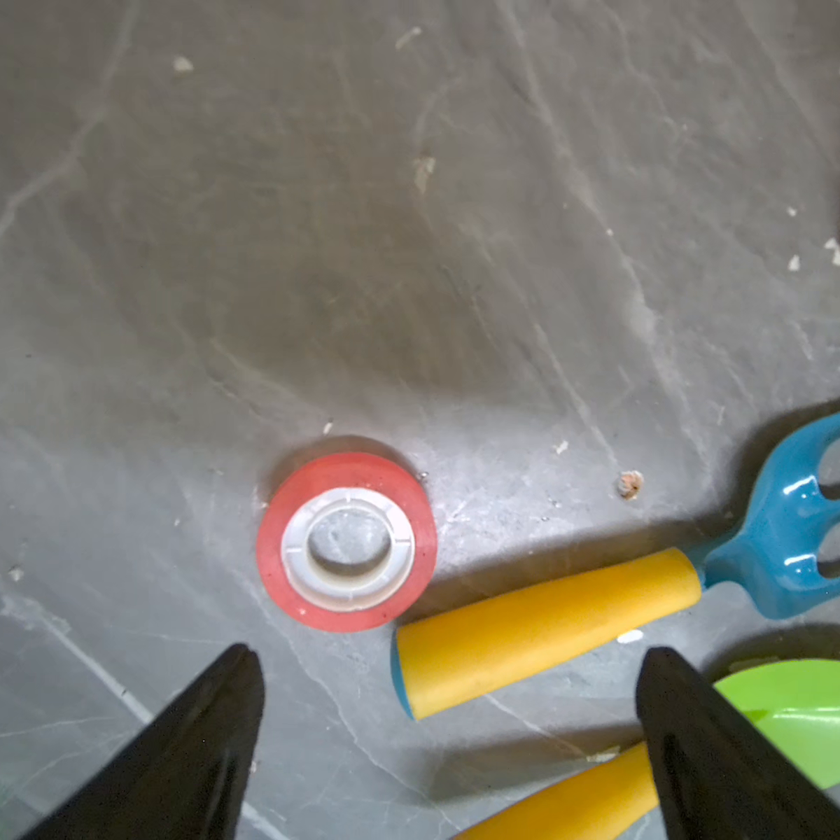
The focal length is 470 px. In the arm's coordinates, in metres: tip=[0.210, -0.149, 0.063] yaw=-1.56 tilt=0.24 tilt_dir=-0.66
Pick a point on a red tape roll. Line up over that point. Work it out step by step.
Red tape roll: at (358, 470)
Where the gripper would land: (417, 532)
Error right in the image ≈ -0.017 m
Error up in the image ≈ 0.019 m
Image right, in the arm's axes = (cos(yaw), sin(yaw)) = (cos(-1.56), sin(-1.56)) = (0.011, -1.000)
Image up, in the arm's axes = (-sin(yaw), cos(yaw)) = (1.000, 0.011)
Move = error right × image right + error up × image up = -0.017 × (0.011, -1.000) + 0.019 × (1.000, 0.011) = (0.019, 0.017) m
New position = tip + move = (0.210, -0.149) + (0.019, 0.017) = (0.229, -0.132) m
Distance to move = √(0.019² + 0.017²) = 0.025 m
Lined up before moving (within 0.02 m)? 0.025 ≥ 0.02, so no
